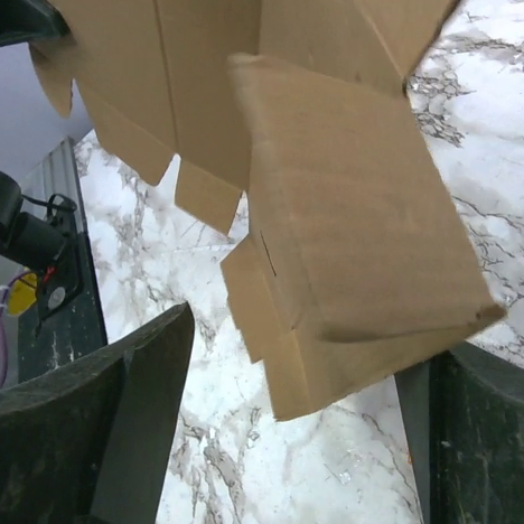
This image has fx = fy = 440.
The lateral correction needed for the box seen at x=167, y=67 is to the left.
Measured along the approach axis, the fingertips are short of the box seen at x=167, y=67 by 13.2cm.
